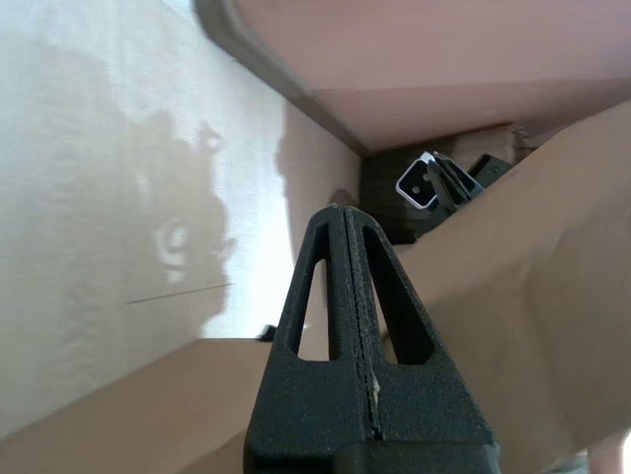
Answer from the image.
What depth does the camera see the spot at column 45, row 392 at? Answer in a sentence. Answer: The distance from the camera to the spot at column 45, row 392 is 33.4 centimetres.
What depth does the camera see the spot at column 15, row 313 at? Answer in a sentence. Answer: The distance from the camera to the spot at column 15, row 313 is 32.0 centimetres.
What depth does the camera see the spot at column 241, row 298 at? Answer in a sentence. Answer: The distance from the camera to the spot at column 241, row 298 is 64.3 centimetres.
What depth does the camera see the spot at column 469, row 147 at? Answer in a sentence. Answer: The distance from the camera to the spot at column 469, row 147 is 99.0 centimetres.
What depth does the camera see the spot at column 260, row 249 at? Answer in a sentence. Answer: The distance from the camera to the spot at column 260, row 249 is 70.6 centimetres.
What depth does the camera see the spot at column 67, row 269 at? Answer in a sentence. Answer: The distance from the camera to the spot at column 67, row 269 is 36.8 centimetres.
